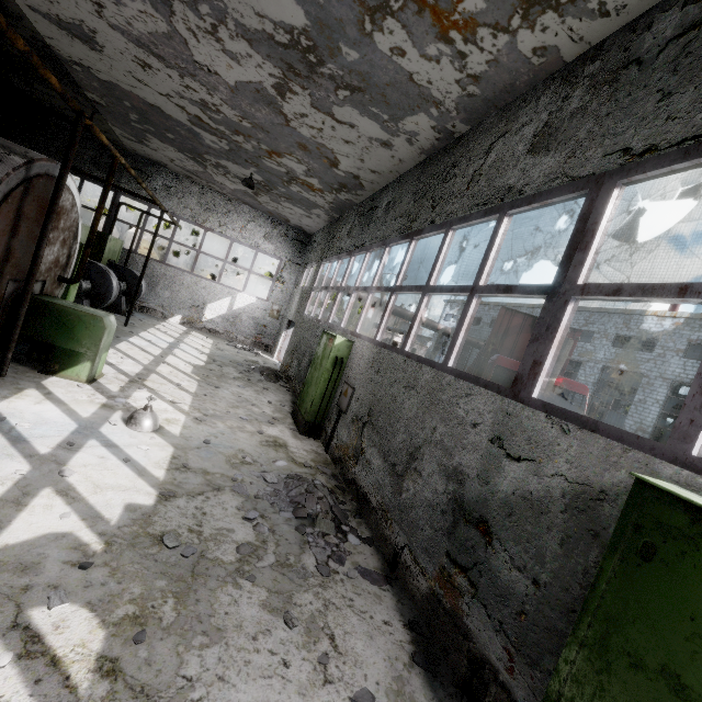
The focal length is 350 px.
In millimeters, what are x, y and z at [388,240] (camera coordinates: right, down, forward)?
(913, -2660, 8469)

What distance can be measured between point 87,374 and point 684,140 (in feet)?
29.6

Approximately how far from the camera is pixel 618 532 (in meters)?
2.09

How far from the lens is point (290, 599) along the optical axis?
348 centimetres

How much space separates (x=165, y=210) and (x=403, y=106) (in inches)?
386

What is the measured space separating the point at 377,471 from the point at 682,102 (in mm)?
5394

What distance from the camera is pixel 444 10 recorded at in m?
4.44

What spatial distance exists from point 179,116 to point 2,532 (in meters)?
11.4

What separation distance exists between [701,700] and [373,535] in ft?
12.9

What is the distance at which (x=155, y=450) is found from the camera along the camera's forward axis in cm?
529

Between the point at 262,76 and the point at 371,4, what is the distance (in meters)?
3.26

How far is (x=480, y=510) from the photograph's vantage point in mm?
3596

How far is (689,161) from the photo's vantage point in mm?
2873

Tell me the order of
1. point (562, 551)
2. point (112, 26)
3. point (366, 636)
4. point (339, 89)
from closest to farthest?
point (562, 551), point (366, 636), point (339, 89), point (112, 26)

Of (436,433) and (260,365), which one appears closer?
(436,433)

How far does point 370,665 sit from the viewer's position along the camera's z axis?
10.1 feet

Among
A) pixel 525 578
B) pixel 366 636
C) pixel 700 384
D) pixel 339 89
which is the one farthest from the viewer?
pixel 339 89

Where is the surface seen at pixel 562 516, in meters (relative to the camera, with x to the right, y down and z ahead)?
(1.72, 1.35, 2.86)

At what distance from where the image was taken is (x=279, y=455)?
22.0 ft

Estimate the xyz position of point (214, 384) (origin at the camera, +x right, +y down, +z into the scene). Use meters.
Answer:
(-3.80, 0.93, 9.77)

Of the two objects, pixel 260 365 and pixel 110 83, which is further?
pixel 260 365

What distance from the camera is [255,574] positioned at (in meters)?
3.63

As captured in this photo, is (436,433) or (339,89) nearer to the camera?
(436,433)
